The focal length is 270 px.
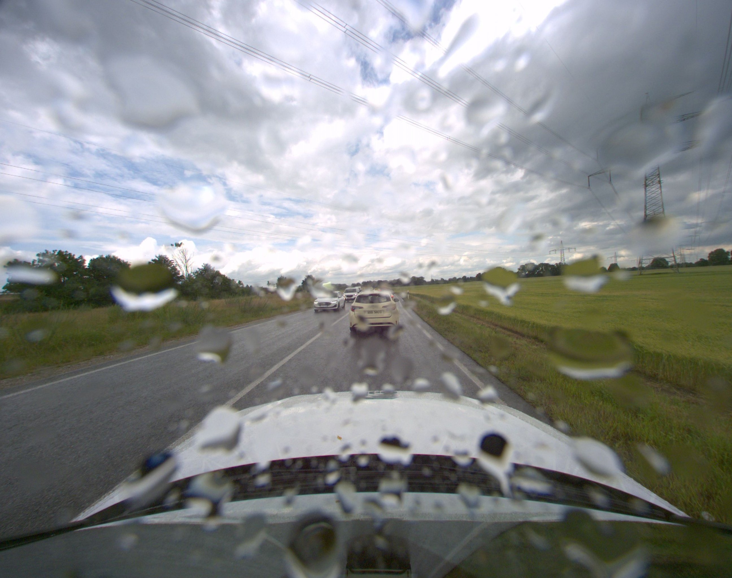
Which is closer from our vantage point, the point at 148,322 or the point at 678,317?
the point at 678,317

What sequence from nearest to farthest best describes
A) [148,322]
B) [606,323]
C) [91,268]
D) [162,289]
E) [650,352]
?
[650,352] → [606,323] → [148,322] → [91,268] → [162,289]

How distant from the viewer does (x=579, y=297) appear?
24.9 metres

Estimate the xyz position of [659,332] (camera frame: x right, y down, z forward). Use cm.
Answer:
(875, 136, 831)

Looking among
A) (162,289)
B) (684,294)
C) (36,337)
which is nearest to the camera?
(36,337)

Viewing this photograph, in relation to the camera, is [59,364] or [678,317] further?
[678,317]

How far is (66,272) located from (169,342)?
67.6 metres

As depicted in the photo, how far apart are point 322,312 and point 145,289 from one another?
61909 millimetres

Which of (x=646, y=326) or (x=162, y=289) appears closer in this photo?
(x=646, y=326)

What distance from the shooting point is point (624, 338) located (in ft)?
23.6

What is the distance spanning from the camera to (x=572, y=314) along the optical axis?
13.5 metres

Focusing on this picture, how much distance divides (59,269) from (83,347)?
221 ft

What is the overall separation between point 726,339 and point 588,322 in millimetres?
3837

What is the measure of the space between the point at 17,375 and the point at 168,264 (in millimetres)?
89822

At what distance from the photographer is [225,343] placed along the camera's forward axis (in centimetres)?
827

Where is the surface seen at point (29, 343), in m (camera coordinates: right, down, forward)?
(-10.85, 1.77, 8.69)

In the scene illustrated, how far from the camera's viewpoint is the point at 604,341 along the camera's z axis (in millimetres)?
7522

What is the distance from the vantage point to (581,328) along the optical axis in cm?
890

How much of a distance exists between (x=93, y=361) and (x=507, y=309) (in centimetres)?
1774

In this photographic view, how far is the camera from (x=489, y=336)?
772cm

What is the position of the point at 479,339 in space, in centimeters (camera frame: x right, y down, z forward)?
(302, 143, 765)

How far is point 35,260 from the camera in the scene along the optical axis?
5359cm

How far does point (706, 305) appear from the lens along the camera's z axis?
1491 cm
